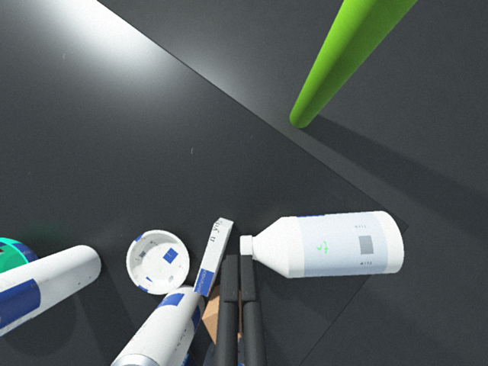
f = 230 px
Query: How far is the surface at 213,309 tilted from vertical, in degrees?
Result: about 1°
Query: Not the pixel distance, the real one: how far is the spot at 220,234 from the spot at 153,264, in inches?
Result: about 5 inches
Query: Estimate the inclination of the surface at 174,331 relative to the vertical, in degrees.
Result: about 0°
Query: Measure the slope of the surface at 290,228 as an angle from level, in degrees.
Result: about 50°
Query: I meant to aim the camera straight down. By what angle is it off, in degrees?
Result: about 4°
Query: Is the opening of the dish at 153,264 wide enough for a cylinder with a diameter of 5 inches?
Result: no
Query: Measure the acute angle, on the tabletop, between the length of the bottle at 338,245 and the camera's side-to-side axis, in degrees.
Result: about 4°
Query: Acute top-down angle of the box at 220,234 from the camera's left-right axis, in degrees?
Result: about 72°
